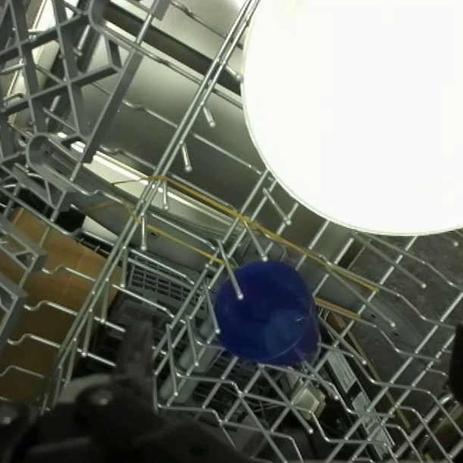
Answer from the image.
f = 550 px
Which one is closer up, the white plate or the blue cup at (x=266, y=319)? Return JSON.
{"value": "white plate"}
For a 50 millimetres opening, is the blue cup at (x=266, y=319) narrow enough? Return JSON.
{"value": false}
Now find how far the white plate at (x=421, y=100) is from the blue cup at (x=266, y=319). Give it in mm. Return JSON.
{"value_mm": 182}
